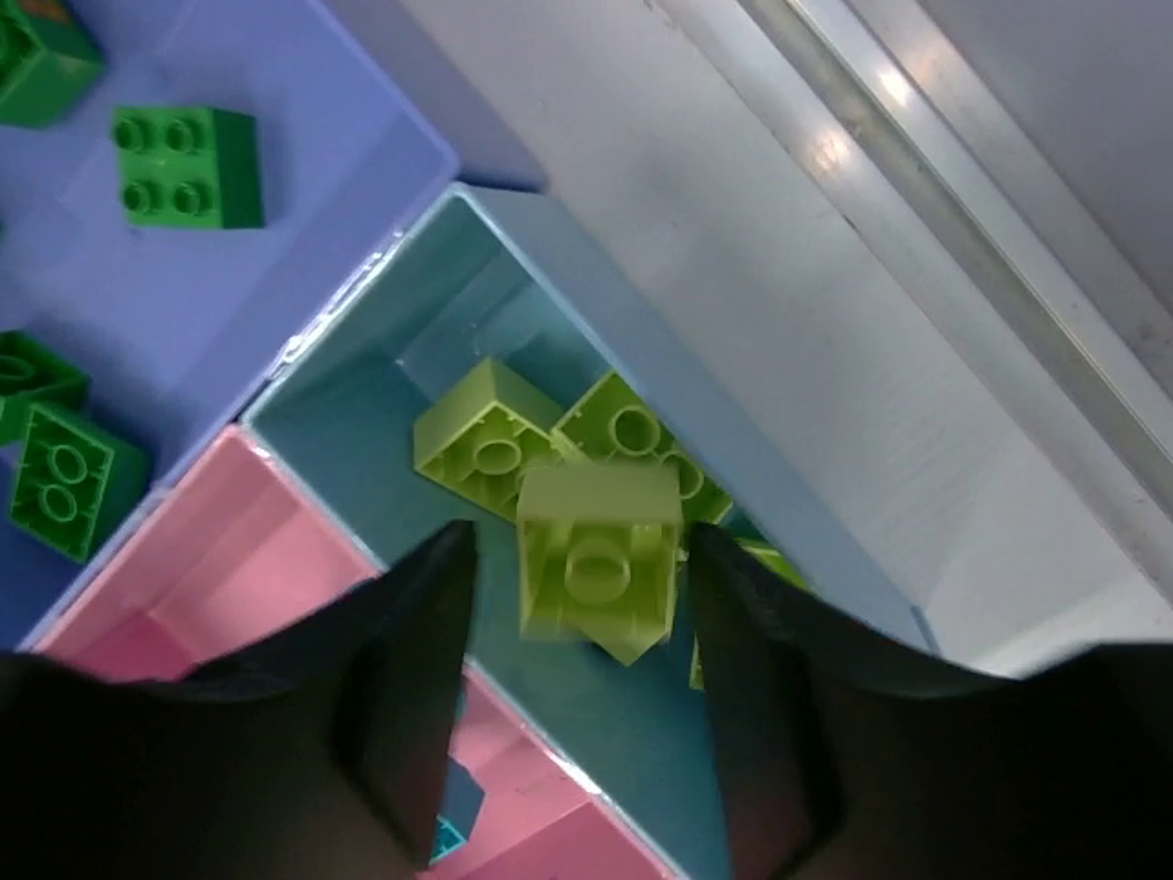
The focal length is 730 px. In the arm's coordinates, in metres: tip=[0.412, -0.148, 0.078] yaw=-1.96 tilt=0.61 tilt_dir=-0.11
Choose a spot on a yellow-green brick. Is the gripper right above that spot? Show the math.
Yellow-green brick: at (596, 560)
Where the gripper would land: (592, 516)
Error right in the image ≈ 0.001 m
Error up in the image ≈ -0.010 m
Image right, in the arm's axes = (cos(yaw), sin(yaw)) = (cos(-1.96), sin(-1.96)) = (-0.379, -0.925)
Image up, in the arm's axes = (-sin(yaw), cos(yaw)) = (0.925, -0.379)
Move = error right × image right + error up × image up = 0.001 × (-0.379, -0.925) + (-0.010) × (0.925, -0.379) = (-0.010, 0.003) m
Target = tip + move = (0.412, -0.148) + (-0.010, 0.003) = (0.402, -0.145) m
Length of the move = √((-0.010)² + 0.003²) = 0.010 m
Lined up (within 0.02 m)? 0.010 < 0.02, so yes
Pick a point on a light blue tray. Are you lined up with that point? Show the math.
Light blue tray: at (534, 330)
Where the gripper would land: (592, 516)
Error right in the image ≈ -0.027 m
Error up in the image ≈ 0.033 m
Image right, in the arm's axes = (cos(yaw), sin(yaw)) = (cos(-1.96), sin(-1.96)) = (-0.379, -0.925)
Image up, in the arm's axes = (-sin(yaw), cos(yaw)) = (0.925, -0.379)
Move = error right × image right + error up × image up = -0.027 × (-0.379, -0.925) + 0.033 × (0.925, -0.379) = (0.041, 0.012) m
Target = tip + move = (0.412, -0.148) + (0.041, 0.012) = (0.453, -0.136) m
Length of the move = √(0.041² + 0.012²) = 0.043 m
Lined up (within 0.02 m)? 0.043 ≥ 0.02, so no
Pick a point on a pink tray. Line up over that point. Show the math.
Pink tray: at (204, 571)
Where the gripper would land: (592, 516)
Error right in the image ≈ -0.151 m
Error up in the image ≈ -0.052 m
Image right, in the arm's axes = (cos(yaw), sin(yaw)) = (cos(-1.96), sin(-1.96)) = (-0.379, -0.925)
Image up, in the arm's axes = (-sin(yaw), cos(yaw)) = (0.925, -0.379)
Move = error right × image right + error up × image up = -0.151 × (-0.379, -0.925) + (-0.052) × (0.925, -0.379) = (0.009, 0.159) m
Target = tip + move = (0.412, -0.148) + (0.009, 0.159) = (0.421, 0.011) m
Length of the move = √(0.009² + 0.159²) = 0.159 m
Lined up already (within 0.02 m)? 0.159 ≥ 0.02, so no
